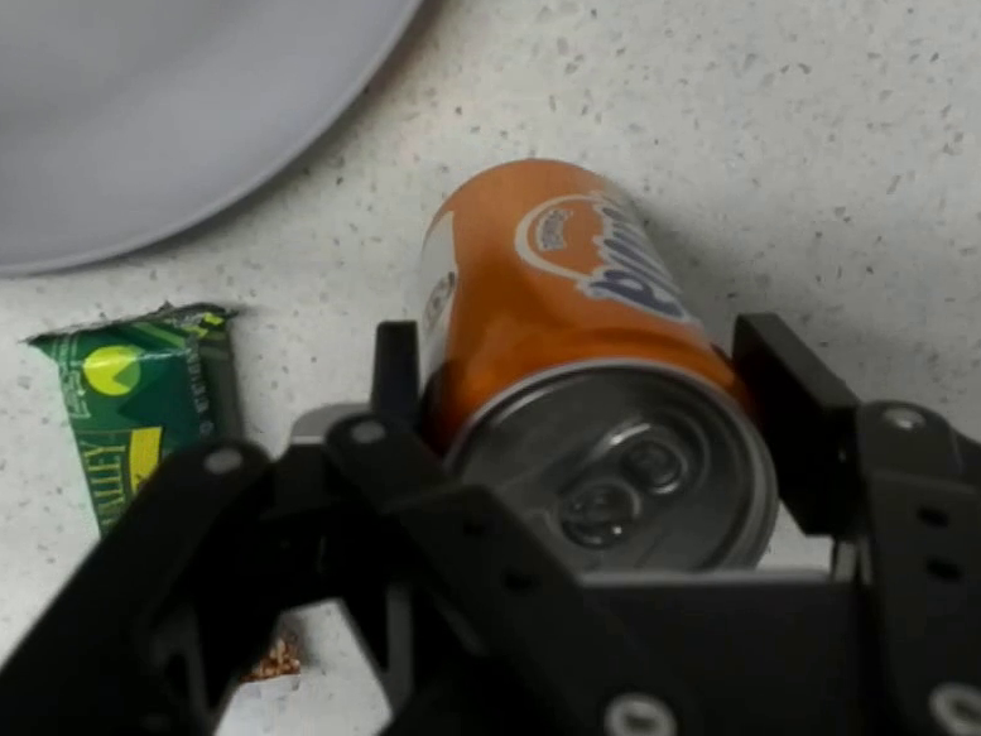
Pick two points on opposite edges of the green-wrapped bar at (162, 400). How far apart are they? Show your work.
Real size ≈ 4.5 cm
Edge pixels: (72, 434), (237, 372)
Apparent size = sqrt((237 - 72)^2 + (434 - 372)^2) = 176 px
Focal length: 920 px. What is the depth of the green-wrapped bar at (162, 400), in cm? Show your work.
Distance = focal length * real size / apparent size = 920 * 4.5 / 176 = 23.5 cm
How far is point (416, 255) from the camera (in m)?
0.25
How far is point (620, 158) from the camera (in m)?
0.23
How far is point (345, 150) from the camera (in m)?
0.23
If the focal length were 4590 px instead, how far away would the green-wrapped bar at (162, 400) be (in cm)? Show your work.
Distance = focal length * real size / apparent size = 4590 * 4.5 / 176 = 117.4 cm
